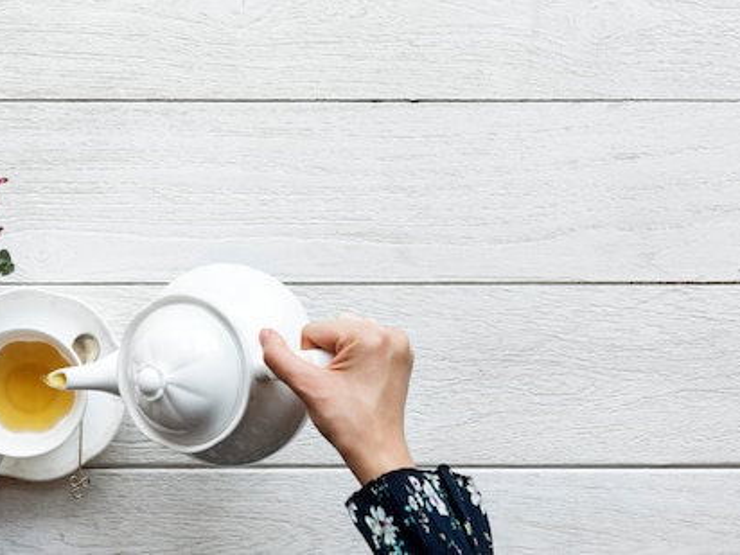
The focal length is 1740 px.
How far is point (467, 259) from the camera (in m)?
1.447
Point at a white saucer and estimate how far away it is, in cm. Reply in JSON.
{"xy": [63, 331], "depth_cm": 140.4}
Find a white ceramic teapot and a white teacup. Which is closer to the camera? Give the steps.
White ceramic teapot: at (205, 365), depth ≈ 119.0 cm
White teacup: at (15, 399), depth ≈ 140.0 cm
Compare the depths: 119.0 < 140.0
Closer to the camera: white ceramic teapot
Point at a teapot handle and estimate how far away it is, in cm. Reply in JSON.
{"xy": [304, 354], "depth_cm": 122.9}
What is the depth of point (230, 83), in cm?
145.1
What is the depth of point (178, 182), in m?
1.447
